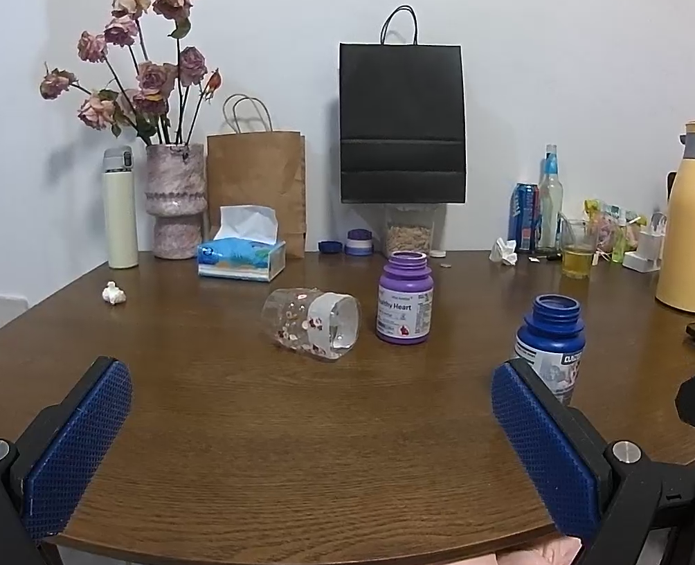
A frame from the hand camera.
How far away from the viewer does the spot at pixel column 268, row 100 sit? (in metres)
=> 0.863 m
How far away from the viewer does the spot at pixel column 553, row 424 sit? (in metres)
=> 0.084 m
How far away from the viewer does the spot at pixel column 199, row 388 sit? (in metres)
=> 0.373 m
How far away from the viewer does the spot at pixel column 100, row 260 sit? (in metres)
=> 0.923 m
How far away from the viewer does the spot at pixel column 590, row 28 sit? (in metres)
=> 0.875 m
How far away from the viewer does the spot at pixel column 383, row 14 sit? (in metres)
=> 0.829 m
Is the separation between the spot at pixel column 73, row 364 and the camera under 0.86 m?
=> yes
